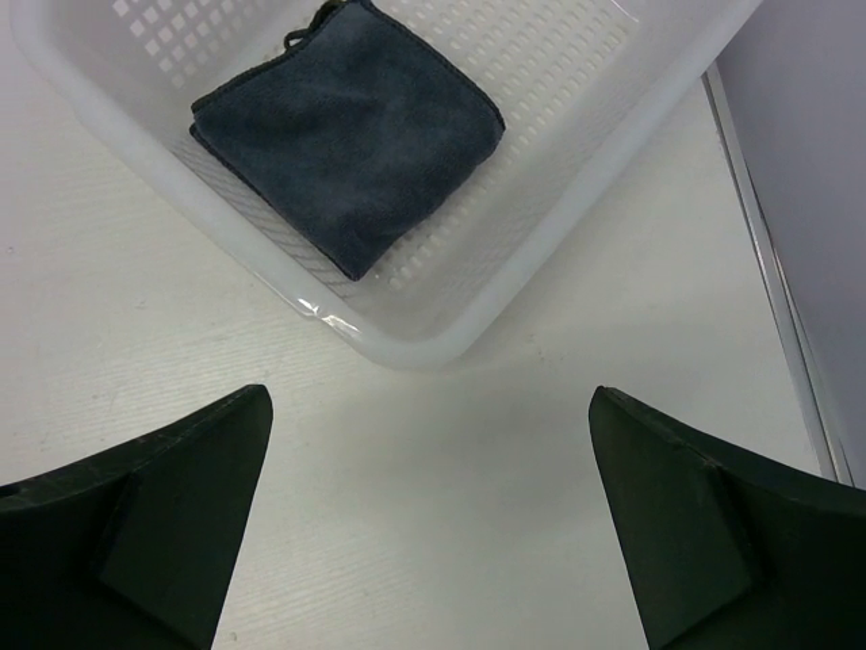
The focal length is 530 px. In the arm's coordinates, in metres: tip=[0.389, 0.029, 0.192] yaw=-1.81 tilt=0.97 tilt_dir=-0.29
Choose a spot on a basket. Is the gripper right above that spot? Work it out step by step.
Basket: pixel (585, 75)
Where the gripper would land: (399, 381)
Error right in the image ~ 0.127 m
Error up in the image ~ 0.214 m
Image right, in the arm's axes = (cos(yaw), sin(yaw)) = (cos(-1.81), sin(-1.81)) = (-0.237, -0.972)
Image up, in the arm's axes = (-sin(yaw), cos(yaw)) = (0.972, -0.237)
Move = error right * image right + error up * image up = 0.127 * (-0.237, -0.972) + 0.214 * (0.972, -0.237) = (0.178, -0.174) m
New position = tip + move = (0.389, 0.029) + (0.178, -0.174) = (0.567, -0.145) m
Length of the move = sqrt(0.178**2 + (-0.174)**2) = 0.249 m
Lined up (within 0.02 m)? 0.249 >= 0.02, so no
